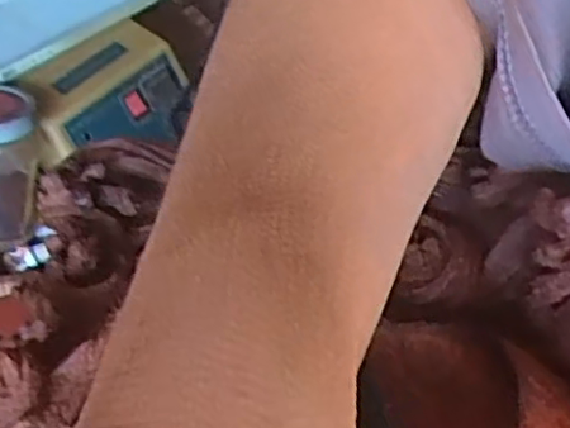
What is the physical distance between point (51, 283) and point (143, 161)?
7.7 cm

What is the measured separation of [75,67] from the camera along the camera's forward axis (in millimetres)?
527

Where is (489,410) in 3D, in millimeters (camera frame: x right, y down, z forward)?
(61, 59, 243)

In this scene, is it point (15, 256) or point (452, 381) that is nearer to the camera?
point (452, 381)

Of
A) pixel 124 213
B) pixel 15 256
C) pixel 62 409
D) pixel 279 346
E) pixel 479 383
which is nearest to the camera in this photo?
pixel 279 346

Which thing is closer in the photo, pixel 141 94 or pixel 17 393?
pixel 17 393

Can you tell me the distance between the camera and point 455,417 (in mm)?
243

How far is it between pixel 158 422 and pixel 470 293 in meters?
0.21

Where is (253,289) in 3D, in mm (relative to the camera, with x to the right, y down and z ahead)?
(-4, 10, 104)

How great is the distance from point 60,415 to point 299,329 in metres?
0.13

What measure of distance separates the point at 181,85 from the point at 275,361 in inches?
19.08

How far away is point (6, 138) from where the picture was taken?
45.8 centimetres

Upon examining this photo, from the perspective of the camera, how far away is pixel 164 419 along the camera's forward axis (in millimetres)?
90

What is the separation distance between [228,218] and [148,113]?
44.3cm

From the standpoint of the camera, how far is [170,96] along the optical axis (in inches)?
22.07

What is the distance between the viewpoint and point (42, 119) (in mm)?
505

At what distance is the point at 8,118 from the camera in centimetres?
46.2

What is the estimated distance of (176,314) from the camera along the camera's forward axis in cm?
10.5

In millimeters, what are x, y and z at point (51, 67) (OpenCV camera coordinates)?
(-153, -96, 521)

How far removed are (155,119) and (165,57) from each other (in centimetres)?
4.3

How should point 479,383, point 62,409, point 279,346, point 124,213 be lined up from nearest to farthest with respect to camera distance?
point 279,346 → point 62,409 → point 479,383 → point 124,213

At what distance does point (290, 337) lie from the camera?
0.10 meters

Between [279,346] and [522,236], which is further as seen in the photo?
[522,236]
